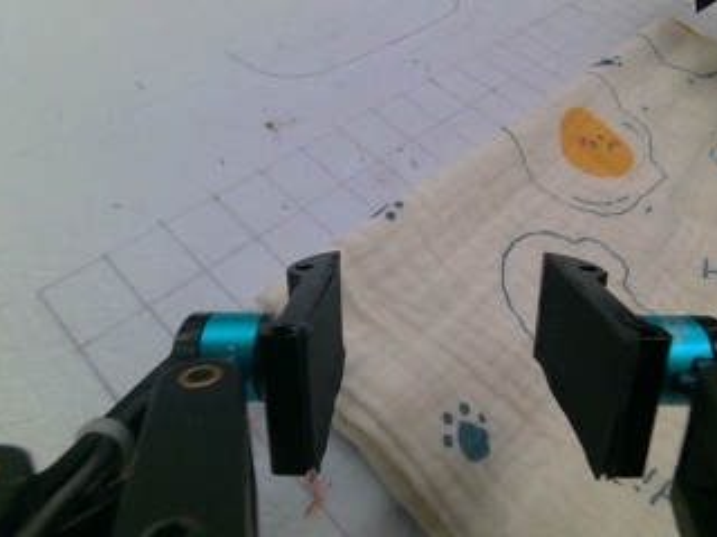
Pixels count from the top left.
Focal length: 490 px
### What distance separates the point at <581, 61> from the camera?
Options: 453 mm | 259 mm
259 mm

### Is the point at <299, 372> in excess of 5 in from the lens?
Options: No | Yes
No

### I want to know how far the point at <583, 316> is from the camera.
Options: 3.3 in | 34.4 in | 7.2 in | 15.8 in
3.3 in

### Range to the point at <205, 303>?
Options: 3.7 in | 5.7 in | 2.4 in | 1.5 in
5.7 in

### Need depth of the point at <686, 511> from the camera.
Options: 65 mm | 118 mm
65 mm

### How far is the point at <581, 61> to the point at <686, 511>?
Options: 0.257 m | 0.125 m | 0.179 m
0.257 m

